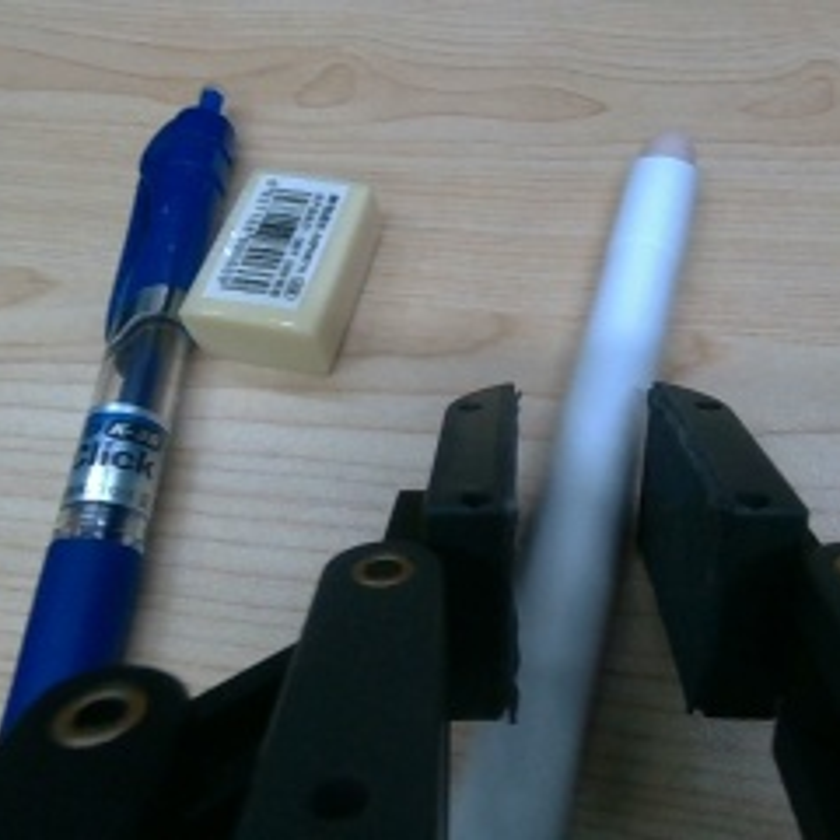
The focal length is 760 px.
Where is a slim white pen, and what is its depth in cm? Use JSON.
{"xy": [516, 792], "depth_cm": 7.7}
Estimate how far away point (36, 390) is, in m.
0.125
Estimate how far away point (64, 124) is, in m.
0.157
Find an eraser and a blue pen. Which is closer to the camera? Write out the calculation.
Eraser: at (278, 285), depth: about 11.8 cm
Blue pen: at (78, 631), depth: about 9.6 cm
Depths: 9.6 < 11.8
Closer to the camera: blue pen
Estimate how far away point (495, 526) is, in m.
0.071
